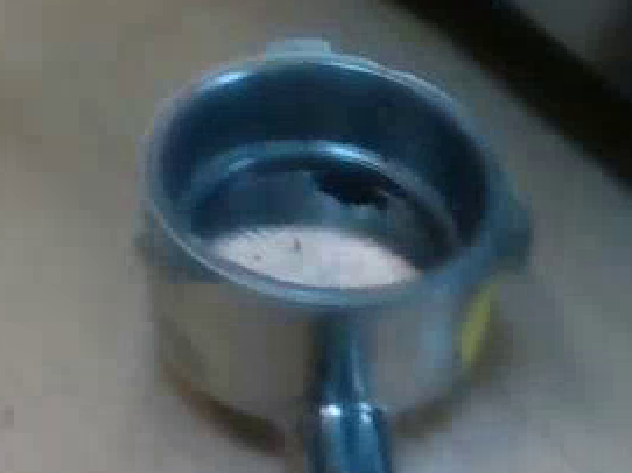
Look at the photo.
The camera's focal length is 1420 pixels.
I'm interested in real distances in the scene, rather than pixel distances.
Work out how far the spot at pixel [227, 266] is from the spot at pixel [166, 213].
Around 1.6 centimeters

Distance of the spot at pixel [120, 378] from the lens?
Around 25.2 centimeters

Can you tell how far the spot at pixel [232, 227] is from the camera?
Around 25.8 centimeters

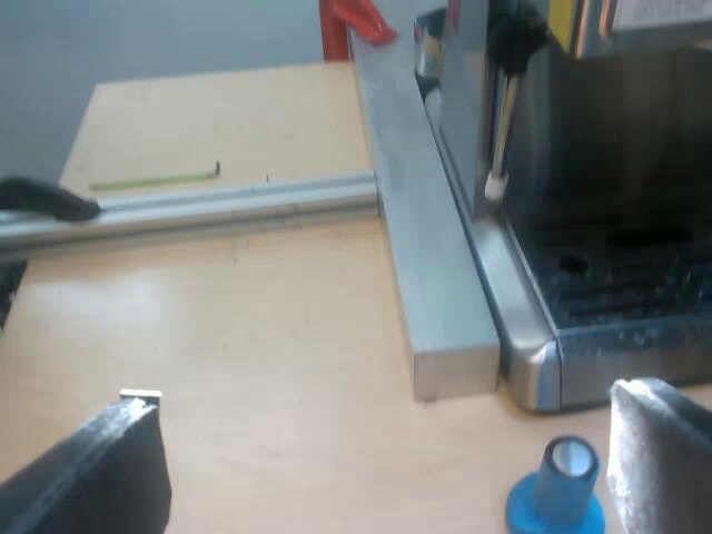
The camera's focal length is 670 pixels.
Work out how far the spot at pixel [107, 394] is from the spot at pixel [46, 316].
Around 9.5 centimeters

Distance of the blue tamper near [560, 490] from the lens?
Around 32.1 centimeters

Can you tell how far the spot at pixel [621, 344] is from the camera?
Around 37.9 centimeters

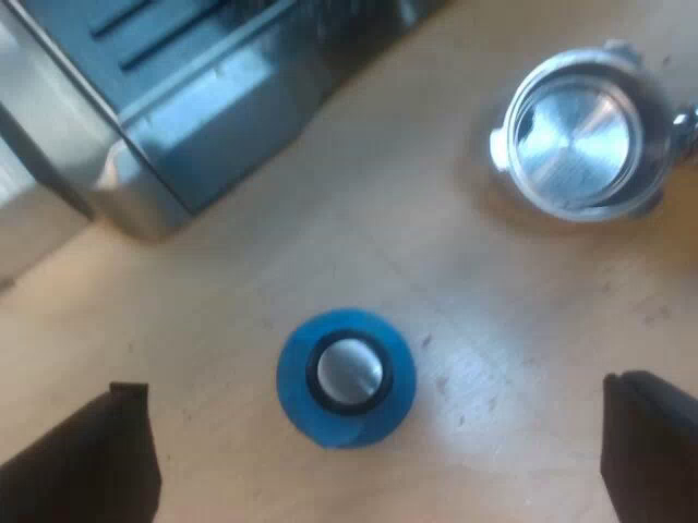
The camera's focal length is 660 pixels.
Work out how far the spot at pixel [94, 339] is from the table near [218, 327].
Around 4.5 centimeters

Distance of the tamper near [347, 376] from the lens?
Around 17.8 centimeters

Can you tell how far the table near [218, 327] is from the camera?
Around 24.8 centimeters

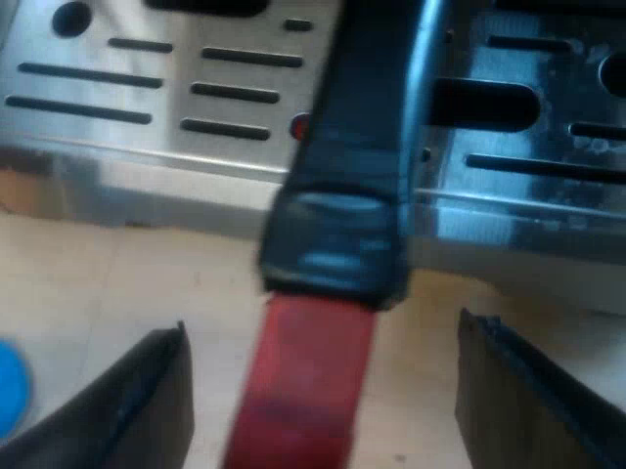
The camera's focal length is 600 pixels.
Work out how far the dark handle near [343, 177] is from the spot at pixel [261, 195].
Around 11.4 centimeters

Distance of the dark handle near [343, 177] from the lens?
Around 11.9 centimeters

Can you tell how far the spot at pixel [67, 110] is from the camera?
Around 25.0 centimeters

